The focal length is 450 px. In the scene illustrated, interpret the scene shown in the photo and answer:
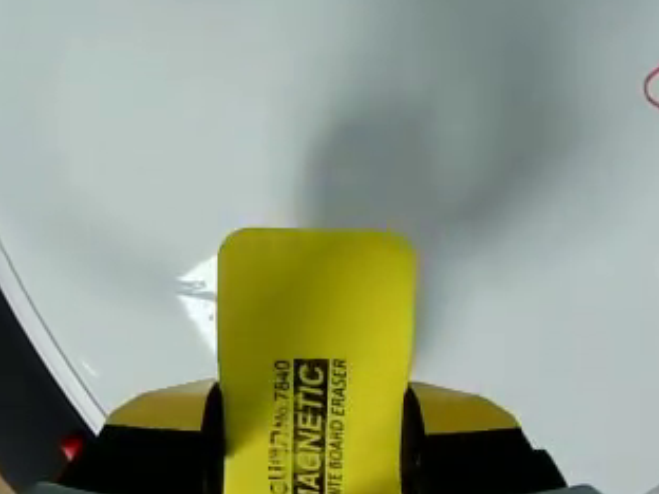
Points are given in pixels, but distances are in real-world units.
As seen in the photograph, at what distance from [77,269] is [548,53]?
237 mm

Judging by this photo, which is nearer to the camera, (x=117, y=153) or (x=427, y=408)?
(x=427, y=408)

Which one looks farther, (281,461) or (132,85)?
(132,85)

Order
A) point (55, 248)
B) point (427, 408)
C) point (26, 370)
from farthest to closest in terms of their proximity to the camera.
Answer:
1. point (26, 370)
2. point (55, 248)
3. point (427, 408)

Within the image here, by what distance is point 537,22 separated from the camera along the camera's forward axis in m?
0.156

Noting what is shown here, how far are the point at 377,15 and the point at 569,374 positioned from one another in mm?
191

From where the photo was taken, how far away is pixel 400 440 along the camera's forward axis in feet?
0.327

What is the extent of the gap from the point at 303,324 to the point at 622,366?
19.4 cm

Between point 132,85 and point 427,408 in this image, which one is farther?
point 132,85

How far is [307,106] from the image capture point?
170mm

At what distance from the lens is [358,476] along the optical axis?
99 mm

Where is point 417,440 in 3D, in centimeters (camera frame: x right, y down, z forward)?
(1.9, 4.3, 9.0)

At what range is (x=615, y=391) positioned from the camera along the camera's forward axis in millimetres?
199

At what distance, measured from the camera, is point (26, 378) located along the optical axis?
214mm

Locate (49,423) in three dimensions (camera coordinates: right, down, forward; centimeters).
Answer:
(-17.0, 11.5, 22.2)

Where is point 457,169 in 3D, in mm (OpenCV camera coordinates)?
(52, -30, 174)

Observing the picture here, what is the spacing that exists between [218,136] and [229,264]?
0.308ft

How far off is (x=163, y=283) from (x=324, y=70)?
116 millimetres

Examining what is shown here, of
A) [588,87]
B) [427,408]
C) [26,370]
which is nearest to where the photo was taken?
[427,408]

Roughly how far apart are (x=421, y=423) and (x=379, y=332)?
23mm

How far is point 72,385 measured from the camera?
8.28 inches

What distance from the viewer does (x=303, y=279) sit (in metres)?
0.099

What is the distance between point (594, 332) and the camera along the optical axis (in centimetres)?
19.0
